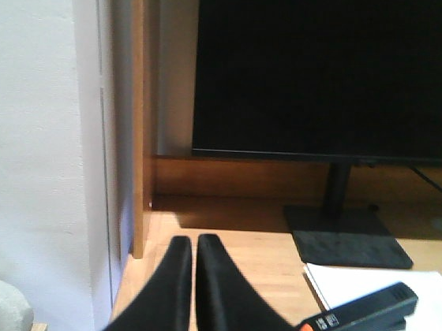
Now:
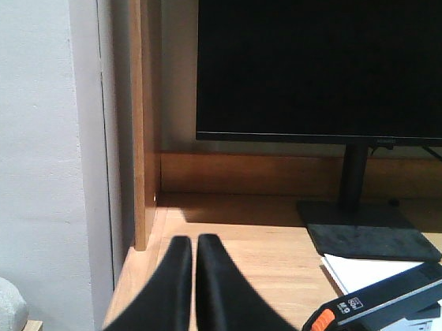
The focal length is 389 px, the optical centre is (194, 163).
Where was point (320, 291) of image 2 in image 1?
[302, 300]
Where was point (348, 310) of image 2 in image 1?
[325, 326]
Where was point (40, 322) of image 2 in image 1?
[45, 325]
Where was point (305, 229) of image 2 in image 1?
[290, 236]
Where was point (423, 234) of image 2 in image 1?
[398, 241]
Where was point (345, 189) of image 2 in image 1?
[328, 197]
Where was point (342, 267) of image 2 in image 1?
[323, 277]
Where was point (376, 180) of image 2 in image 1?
[358, 186]
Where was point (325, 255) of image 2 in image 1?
[307, 264]
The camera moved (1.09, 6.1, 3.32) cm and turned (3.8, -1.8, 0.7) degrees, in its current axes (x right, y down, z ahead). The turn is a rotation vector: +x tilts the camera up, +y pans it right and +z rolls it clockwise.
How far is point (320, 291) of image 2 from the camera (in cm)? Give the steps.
In image 1: (302, 300)
Lens distortion: small
Corrected for the turn = (302, 300) rotated by (-3.8, 1.8, -0.7) degrees = (320, 330)
Disparity in y = 330 - 291 = 39 px
Pixels from centre = 330 - 163 = 167 px
Depth = (focal length · move down - pixels from centre · move ahead) / disparity = (389 · 6.1 - 167 · 3.32) / 39 = (2372.9 - 554.44) / 39 = 1818.46 / 39 = 46.6 cm
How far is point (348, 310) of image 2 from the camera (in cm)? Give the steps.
In image 1: (325, 326)
Lens distortion: small
Corrected for the turn = (325, 326) rotated by (-3.8, 1.8, -0.7) degrees = (345, 358)
Disparity in y = 358 - 310 = 48 px
Pixels from centre = 358 - 163 = 195 px
Depth = (focal length · move down - pixels from centre · move ahead) / disparity = (389 · 6.1 - 195 · 3.32) / 48 = (2372.9 - 647.4) / 48 = 1725.5 / 48 = 35.9 cm
